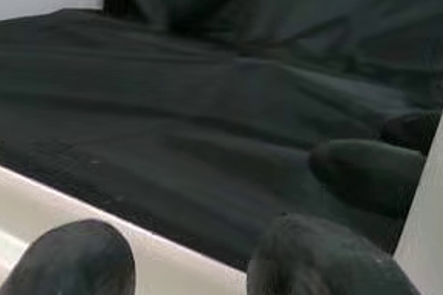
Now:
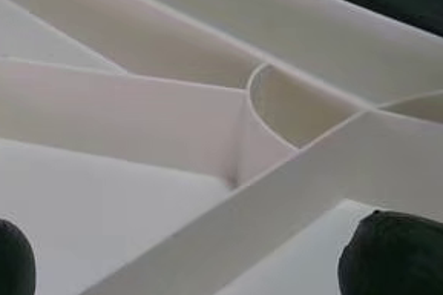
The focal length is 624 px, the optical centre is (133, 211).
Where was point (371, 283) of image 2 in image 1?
on the gripper
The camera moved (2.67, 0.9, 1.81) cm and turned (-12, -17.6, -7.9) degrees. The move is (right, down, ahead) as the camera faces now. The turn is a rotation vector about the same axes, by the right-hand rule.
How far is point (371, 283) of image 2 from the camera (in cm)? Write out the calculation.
Same point in image 1: it moves with the camera, so can't triangulate
Depth ≈ 8.5 cm
